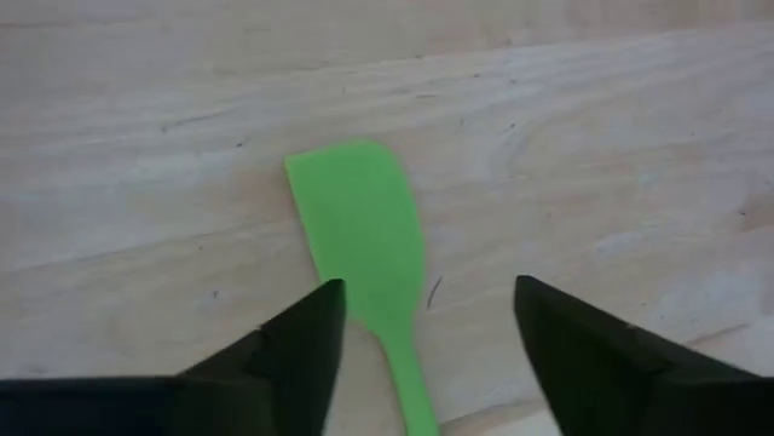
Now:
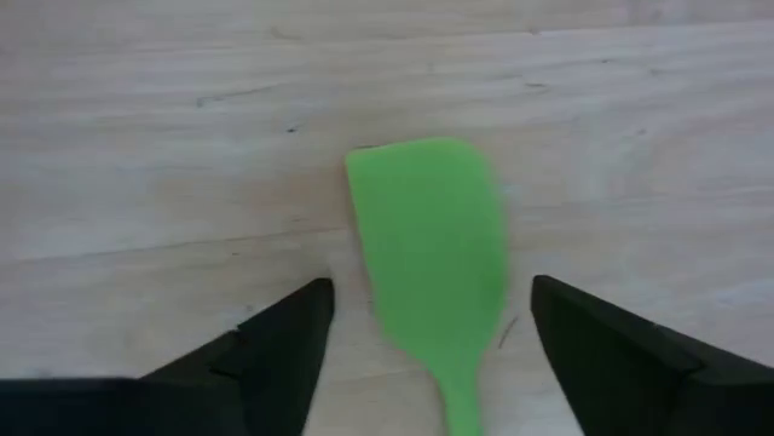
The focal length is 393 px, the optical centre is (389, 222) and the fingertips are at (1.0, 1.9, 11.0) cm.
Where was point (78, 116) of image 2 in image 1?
[65, 145]
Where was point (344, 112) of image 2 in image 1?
[277, 128]
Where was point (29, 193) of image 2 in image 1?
[30, 206]
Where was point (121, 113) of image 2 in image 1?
[101, 140]
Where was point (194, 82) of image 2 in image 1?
[156, 114]
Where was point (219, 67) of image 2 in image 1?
[176, 102]
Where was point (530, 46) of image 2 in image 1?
[418, 68]
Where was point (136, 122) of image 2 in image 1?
[113, 146]
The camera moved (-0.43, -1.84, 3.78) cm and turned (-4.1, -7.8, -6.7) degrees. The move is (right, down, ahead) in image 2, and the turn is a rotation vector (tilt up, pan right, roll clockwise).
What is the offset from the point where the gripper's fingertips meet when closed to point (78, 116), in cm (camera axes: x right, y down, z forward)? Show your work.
Match in image 1: (65, 145)
Lens distortion: small
Without the rotation = (65, 145) rotated by (4.1, 7.8, 6.7) degrees = (153, 92)
Parallax in x = 153 - 78 = 75 px
Pixels from centre = 153 - 389 = -236 px
Depth = (focal length * move right - pixels from centre * move ahead) / parallax = (393 * (-0.43) - (-236) * 3.78) / 75 = (-168.99 - (-892.08)) / 75 = 723.09 / 75 = 9.6 cm
Right of the camera ~ -7.8 cm
Down from the camera ~ -2.6 cm
Offset = (right, down, depth) - fingertips = (-7.8, -2.6, 9.6) - (1.0, 1.9, 11.0) = (-8.8, -4.5, -1.4) cm
Would the fingertips close on that exact spot? no
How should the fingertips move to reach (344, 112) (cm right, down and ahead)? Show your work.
Match in image 1: (277, 128)
Lens distortion: small
Without the rotation = (277, 128) rotated by (4.1, 7.8, 6.7) degrees = (344, 91)
Parallax in y = 91 - 112 = -21 px
Pixels from centre = 91 - 222 = -131 px
Depth = (focal length * move down - pixels from centre * move ahead) / parallax = (393 * (-1.84) - (-131) * 3.78) / (-21) = (-723.12 - (-495.18)) / (-21) = -227.94 / (-21) = 10.9 cm
Right of the camera = (x - centre x) * depth / focal length = (344 - 389) * 10.9 / 393 = -1.2 cm
Down from the camera = (y - centre y) * depth / focal length = (112 - 222) * 10.9 / 393 = -3.1 cm
Offset = (right, down, depth) - fingertips = (-1.2, -3.1, 10.9) - (1.0, 1.9, 11.0) = (-2.2, -5.0, -0.1) cm
Would the fingertips close on that exact spot? no
